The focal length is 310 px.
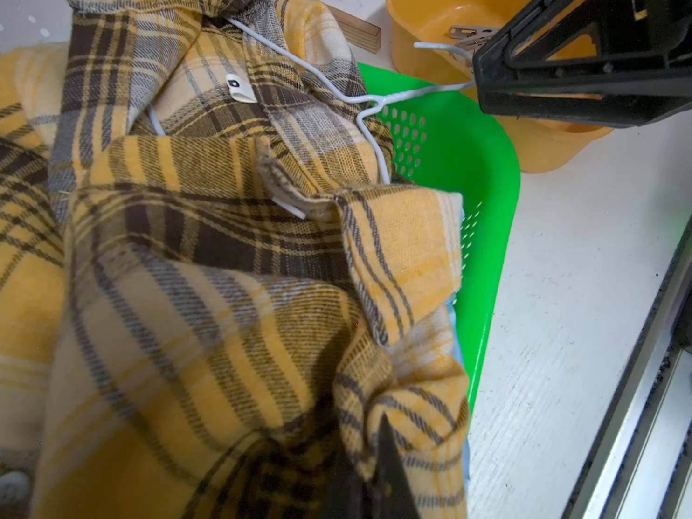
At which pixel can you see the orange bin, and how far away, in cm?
[408,34], 28.4 cm

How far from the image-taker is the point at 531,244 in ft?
0.898

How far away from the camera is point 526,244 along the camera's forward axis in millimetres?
274

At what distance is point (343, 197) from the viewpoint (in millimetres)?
98

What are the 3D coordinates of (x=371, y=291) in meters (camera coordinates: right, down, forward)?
(0.008, 0.008, 0.091)

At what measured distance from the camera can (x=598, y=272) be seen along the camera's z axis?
0.262 m

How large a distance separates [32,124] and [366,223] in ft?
0.536

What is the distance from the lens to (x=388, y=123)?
23.7 cm

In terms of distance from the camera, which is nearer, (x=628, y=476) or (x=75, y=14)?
(x=75, y=14)

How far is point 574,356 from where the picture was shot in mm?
243

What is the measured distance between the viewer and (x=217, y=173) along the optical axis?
0.132 meters

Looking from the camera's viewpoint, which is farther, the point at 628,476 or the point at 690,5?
the point at 628,476

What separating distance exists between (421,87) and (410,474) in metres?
0.212

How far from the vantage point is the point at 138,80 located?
0.150m

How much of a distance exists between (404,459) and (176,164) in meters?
0.125

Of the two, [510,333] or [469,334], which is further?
[510,333]

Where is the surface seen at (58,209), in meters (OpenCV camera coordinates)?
(-0.105, -0.018, 0.120)

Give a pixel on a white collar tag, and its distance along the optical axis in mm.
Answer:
(237, 88), 171 mm

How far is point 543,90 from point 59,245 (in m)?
0.219
